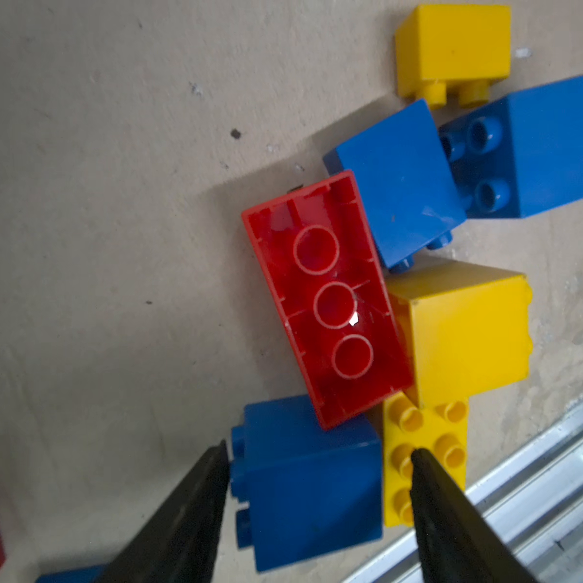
Would sliding the blue brick near (396, 161) leftward in the image start closing the horizontal gap to the blue lego near (305, 474)? Answer: yes
Turn the picture a quarter turn clockwise: would the yellow brick near (451, 39) be above or below the blue lego near (305, 474)? Answer: below
If one arm comes in from the left edge of the photo and another from the right, which arm is farther from the yellow brick near (451, 39), right or left? Answer: left
